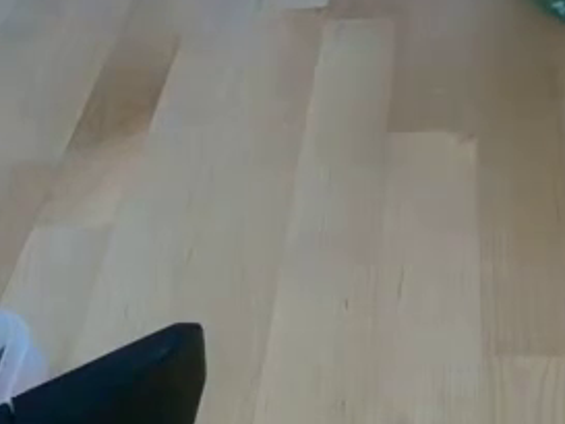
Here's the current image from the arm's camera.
(1) Check whether pixel (168, 313) lies at a greater depth than pixel (518, 17). Answer yes or no.
Solution: No.
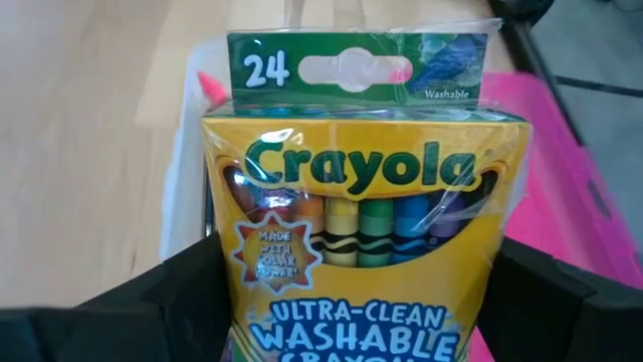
(2) Check whether the green-yellow crayon box at (363, 201) lies at a greater depth than pixel (160, 212). Answer yes or no.
Solution: No.
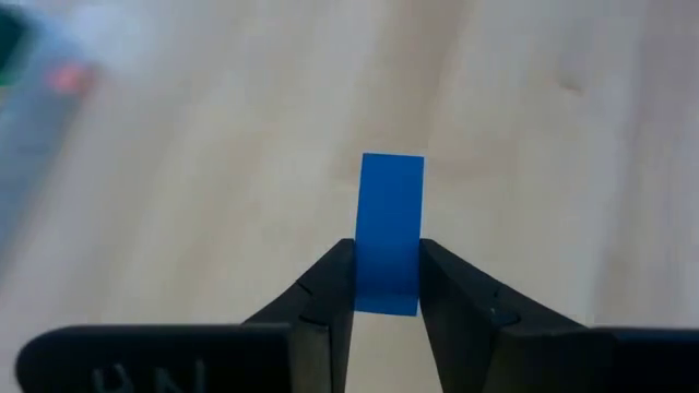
(3) Check whether pixel (566, 158) lies at a greater depth than the small blue eraser at (390, 213). Answer yes or no.
Solution: Yes.
